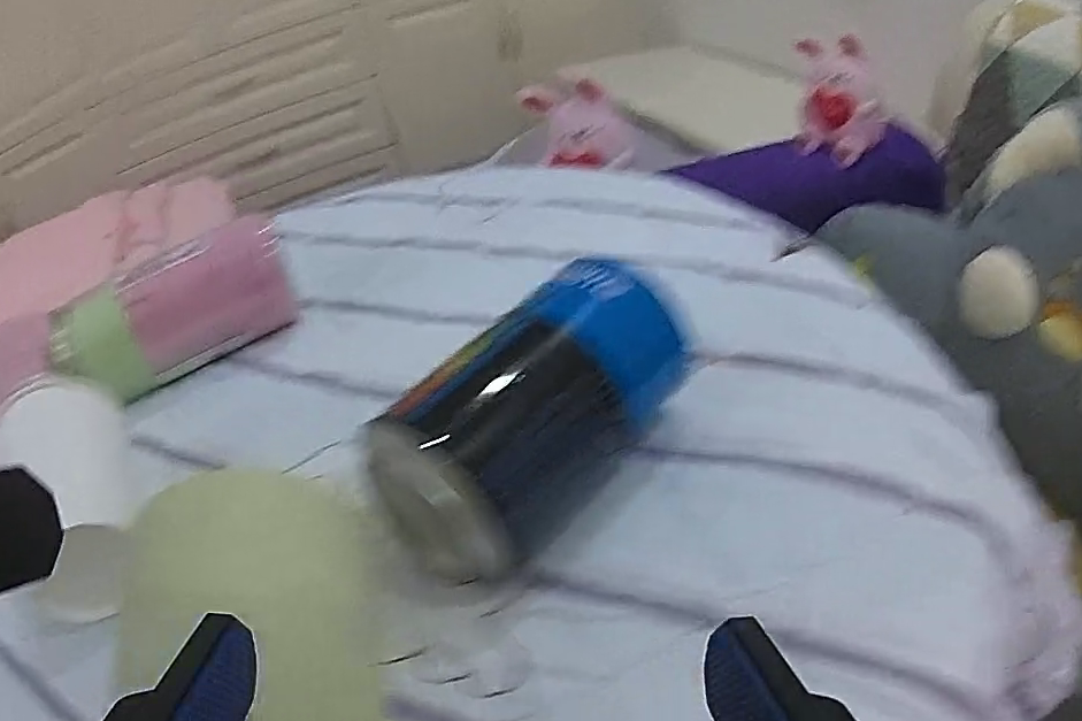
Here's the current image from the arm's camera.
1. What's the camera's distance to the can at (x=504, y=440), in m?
Roughly 0.200 m.
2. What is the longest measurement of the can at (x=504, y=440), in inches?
Looks like 4.7 in.
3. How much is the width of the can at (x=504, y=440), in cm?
Close to 6.1 cm.
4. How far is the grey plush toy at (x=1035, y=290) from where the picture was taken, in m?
It's 0.514 m away.
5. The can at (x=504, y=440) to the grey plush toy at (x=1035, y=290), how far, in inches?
Approximately 24.9 in.
